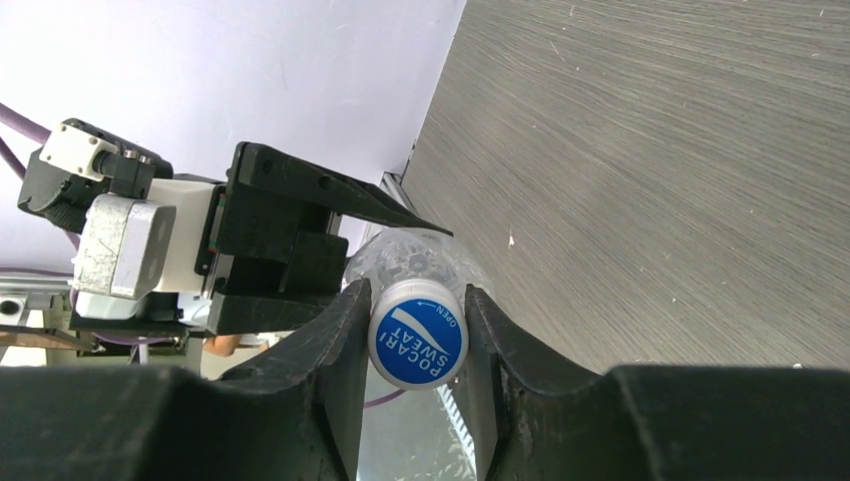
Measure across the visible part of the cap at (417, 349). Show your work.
Physical size: about 3.2 cm
Opposite edges: (417, 279), (417, 389)
Size in pixels = 389 - 279 = 110 px
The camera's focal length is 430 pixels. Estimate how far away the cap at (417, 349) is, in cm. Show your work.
Depth = focal length * physical size / size in pixels = 430 * 3.2 / 110 = 12.5 cm
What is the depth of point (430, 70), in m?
0.74
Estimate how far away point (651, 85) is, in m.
0.35
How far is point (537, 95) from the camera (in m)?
0.47
